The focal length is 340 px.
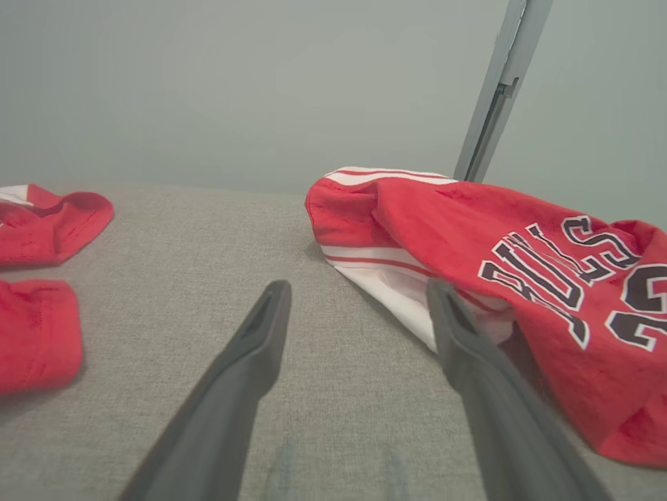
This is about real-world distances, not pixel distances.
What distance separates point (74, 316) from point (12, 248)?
78 millimetres

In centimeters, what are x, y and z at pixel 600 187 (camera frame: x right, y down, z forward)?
(59.1, -14.1, 70.0)

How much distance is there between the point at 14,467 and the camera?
136mm

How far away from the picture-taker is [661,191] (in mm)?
706

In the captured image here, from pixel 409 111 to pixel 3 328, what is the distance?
0.59m

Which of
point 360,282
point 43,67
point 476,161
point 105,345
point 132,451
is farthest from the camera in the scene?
point 476,161

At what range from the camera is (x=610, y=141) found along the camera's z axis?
2.110 ft

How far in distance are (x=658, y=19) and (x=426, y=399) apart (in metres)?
0.79

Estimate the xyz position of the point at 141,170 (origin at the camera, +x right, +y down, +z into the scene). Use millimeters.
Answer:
(-331, -137, 625)

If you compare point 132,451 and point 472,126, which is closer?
point 132,451

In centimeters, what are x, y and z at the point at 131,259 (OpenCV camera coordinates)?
(-14.1, 0.6, 25.1)

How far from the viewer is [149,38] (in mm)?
522

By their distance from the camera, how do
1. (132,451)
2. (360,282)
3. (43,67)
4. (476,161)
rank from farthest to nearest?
(476,161) → (43,67) → (360,282) → (132,451)

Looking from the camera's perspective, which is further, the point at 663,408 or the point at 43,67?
the point at 43,67

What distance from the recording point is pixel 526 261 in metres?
0.20

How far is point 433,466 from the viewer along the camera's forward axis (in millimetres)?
148

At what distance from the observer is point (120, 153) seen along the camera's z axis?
0.61 meters

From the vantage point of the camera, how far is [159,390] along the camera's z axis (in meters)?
0.17

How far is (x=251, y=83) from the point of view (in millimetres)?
563

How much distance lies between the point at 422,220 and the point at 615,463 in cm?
16.6

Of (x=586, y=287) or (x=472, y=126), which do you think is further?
(x=472, y=126)

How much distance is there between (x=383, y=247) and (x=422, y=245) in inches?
1.67

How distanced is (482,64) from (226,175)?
485 millimetres
